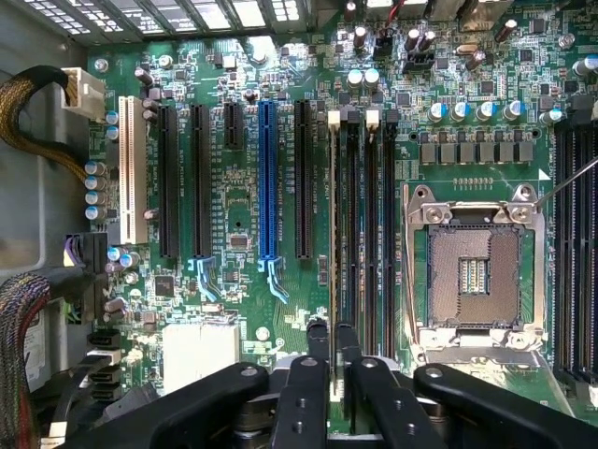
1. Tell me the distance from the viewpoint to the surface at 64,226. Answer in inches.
It's about 8.5 in away.
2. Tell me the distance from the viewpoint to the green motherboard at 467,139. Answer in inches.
It's about 8.1 in away.
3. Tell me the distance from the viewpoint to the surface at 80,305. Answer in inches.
It's about 8.0 in away.
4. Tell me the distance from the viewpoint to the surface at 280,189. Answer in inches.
It's about 8.6 in away.
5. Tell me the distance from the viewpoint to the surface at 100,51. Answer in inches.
It's about 8.9 in away.
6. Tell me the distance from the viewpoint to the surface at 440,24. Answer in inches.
It's about 8.1 in away.
